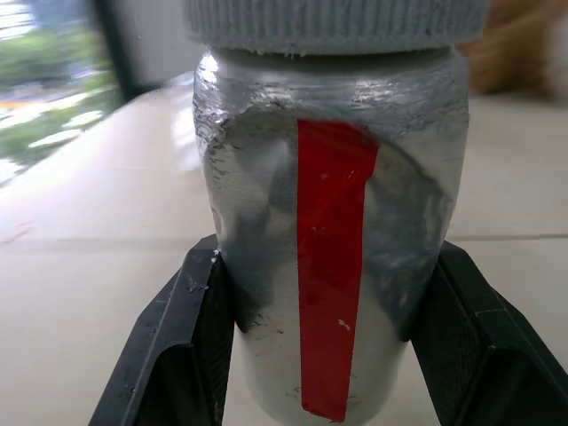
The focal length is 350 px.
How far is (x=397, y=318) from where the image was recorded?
71mm

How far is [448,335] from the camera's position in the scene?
0.065 meters

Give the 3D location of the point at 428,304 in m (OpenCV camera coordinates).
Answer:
(0.031, 0.019, 0.074)

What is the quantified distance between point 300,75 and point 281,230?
25 mm

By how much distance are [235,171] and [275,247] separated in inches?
0.59

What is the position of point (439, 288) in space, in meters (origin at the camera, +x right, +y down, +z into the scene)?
(0.031, 0.015, 0.069)

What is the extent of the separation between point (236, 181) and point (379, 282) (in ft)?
0.104

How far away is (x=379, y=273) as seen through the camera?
0.063 m

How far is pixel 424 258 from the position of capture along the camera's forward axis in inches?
2.56

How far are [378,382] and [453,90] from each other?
65mm

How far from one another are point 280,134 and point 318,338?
0.041 m

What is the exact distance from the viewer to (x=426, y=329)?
7.4 cm

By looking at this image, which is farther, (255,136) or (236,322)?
(236,322)

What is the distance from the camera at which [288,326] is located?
0.071 meters

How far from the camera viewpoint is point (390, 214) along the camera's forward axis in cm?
5.8

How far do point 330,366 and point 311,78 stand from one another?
5.8 centimetres

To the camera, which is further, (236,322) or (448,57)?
(236,322)

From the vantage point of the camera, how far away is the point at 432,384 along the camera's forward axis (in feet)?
0.233

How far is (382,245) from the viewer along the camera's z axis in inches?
2.36

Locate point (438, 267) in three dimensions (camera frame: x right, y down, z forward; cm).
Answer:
(3.1, 1.1, 7.0)
